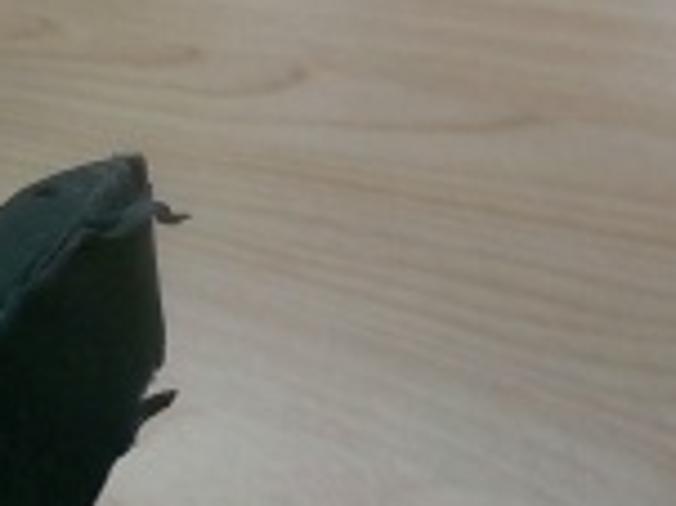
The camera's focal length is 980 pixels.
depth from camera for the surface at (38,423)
I'd say 7.6 centimeters.
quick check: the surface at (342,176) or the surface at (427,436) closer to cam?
It looks like the surface at (427,436) is nearer.
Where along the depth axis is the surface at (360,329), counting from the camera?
Roughly 21.9 centimeters.
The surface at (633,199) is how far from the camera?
It's about 22.4 centimeters away.
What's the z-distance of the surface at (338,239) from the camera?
The surface at (338,239) sits about 23.3 centimeters away.
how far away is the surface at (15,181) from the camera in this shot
Its depth is about 26.3 centimeters.
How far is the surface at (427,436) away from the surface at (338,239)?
It comes to 5.4 centimeters.
